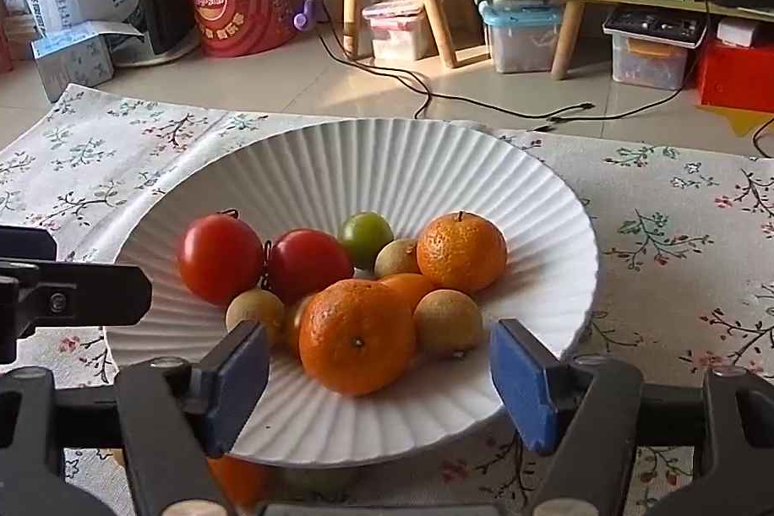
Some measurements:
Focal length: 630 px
Along the camera's depth axis, the orange located at <357, 335> relative to the white ribbed plate located at <409, 171> is closer.
In camera directions, the green fruit located at <367, 232> must be moved to the orange located at <357, 335> by 0.2 centimetres to the left, 2.9 centimetres down and 8.0 centimetres back.
Looking at the image, the white ribbed plate located at <409, 171> is positioned relative to the orange located at <357, 335> in this vertical direction: up.
